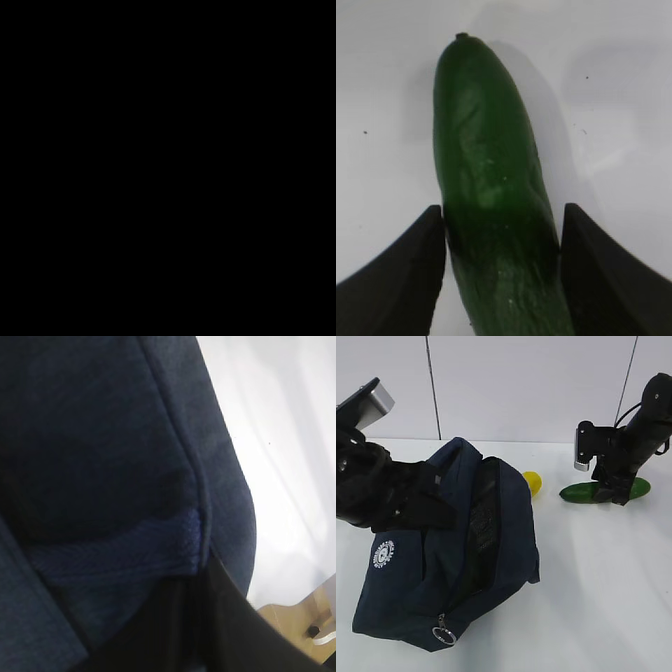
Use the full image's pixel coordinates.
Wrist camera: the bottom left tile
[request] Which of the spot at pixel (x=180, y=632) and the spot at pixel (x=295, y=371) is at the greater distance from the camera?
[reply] As for the spot at pixel (x=180, y=632) and the spot at pixel (x=295, y=371), the farther away is the spot at pixel (x=295, y=371).
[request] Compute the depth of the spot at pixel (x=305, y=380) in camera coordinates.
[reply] Judging by eye, the spot at pixel (x=305, y=380) is 49.7 cm from the camera.
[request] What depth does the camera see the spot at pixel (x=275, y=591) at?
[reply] In this image, the depth of the spot at pixel (x=275, y=591) is roughly 40.3 cm.
